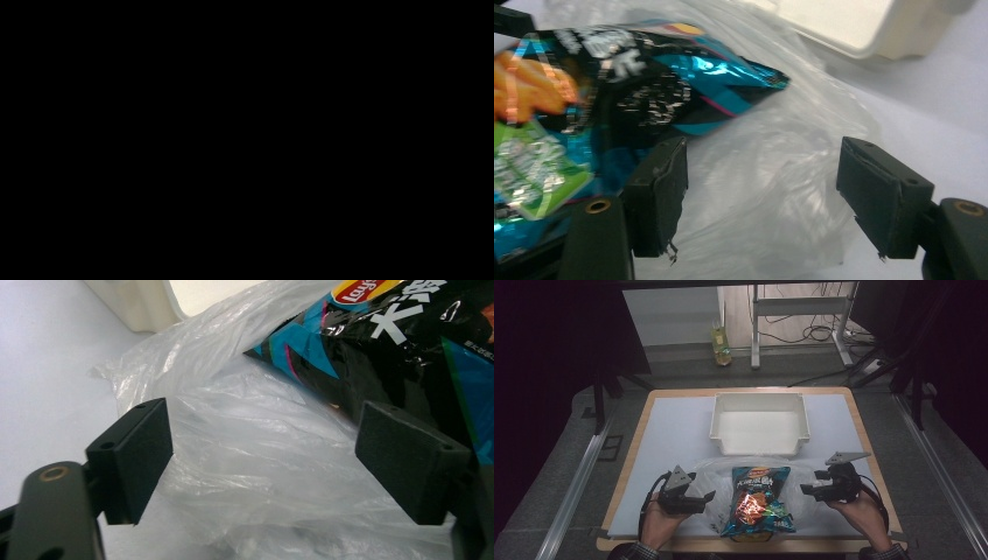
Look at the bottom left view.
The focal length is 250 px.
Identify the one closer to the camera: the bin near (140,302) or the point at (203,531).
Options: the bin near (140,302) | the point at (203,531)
the point at (203,531)
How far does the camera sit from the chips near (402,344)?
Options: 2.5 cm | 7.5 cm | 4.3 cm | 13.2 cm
13.2 cm
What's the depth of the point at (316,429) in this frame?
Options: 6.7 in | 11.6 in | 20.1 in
6.7 in
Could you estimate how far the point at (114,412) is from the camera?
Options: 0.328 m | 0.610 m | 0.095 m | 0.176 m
0.176 m
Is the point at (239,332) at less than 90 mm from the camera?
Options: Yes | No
No
